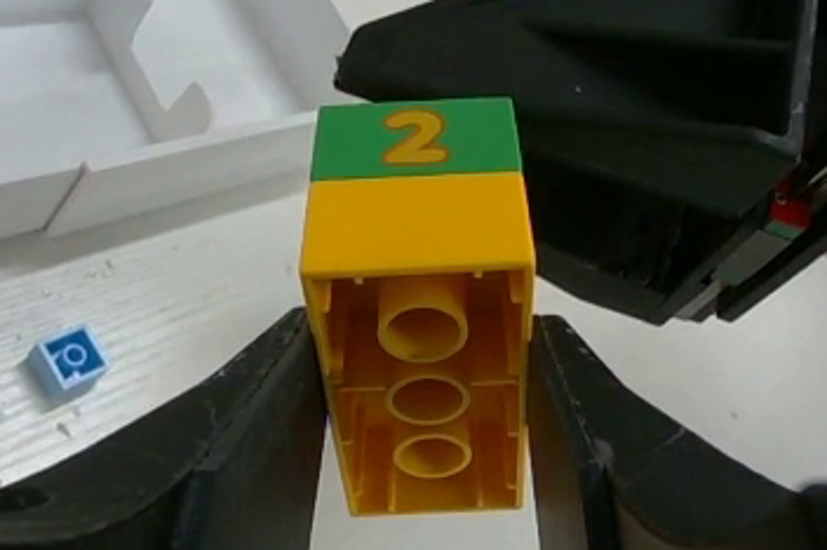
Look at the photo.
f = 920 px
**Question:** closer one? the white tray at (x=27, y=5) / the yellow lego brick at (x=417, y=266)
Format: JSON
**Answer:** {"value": "yellow lego brick"}

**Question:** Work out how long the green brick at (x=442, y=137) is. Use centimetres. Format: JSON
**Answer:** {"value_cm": 2.9}

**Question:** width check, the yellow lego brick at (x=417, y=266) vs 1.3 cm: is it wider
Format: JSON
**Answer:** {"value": true}

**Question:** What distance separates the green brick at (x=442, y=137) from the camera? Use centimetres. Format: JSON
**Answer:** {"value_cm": 13.5}

